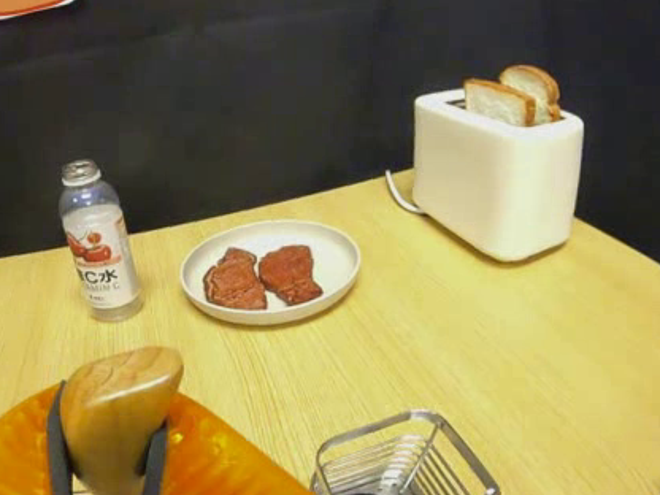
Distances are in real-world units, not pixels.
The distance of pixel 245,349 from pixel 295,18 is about 53.5 centimeters.
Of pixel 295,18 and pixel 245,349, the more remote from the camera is pixel 295,18.
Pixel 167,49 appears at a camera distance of 63.4 centimeters.
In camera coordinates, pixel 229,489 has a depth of 9.7 centimeters.
